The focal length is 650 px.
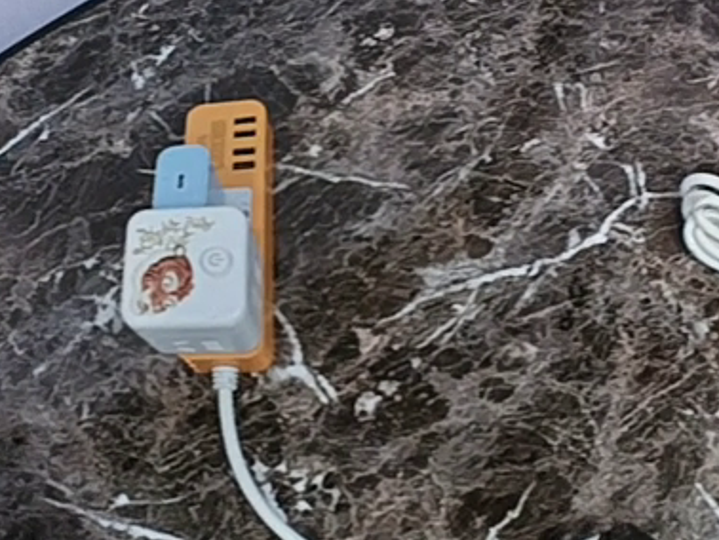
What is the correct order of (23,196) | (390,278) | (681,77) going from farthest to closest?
(681,77) > (23,196) > (390,278)

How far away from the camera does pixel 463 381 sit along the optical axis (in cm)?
34.8

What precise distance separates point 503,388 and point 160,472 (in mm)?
190

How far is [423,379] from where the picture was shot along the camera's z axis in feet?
1.14

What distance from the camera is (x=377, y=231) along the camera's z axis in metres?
0.38

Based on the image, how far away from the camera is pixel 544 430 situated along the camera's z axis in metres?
0.34

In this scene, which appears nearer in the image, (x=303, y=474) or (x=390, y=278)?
(x=303, y=474)

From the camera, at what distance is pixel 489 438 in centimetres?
33.5

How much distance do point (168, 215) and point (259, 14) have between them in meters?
0.23

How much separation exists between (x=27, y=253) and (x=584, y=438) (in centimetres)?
35.2

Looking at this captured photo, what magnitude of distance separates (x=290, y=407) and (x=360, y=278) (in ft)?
0.27

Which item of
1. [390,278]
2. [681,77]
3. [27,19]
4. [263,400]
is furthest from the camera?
[27,19]

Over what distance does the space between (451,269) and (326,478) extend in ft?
0.45

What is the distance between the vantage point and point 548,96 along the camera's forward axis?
0.42m

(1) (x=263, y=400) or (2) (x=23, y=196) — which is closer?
(1) (x=263, y=400)

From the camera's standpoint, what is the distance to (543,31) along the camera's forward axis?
439 millimetres

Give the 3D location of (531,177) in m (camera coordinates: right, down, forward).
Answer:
(0.107, -0.056, 0.393)

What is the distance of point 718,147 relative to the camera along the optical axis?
0.40m

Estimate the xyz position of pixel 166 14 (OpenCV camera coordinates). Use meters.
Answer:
(-0.145, -0.193, 0.453)

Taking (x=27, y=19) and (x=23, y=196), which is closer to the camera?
(x=23, y=196)

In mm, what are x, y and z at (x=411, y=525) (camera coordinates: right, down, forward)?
(28, 132, 320)

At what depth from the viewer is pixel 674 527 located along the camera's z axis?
312 millimetres

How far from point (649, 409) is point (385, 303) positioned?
0.16 metres
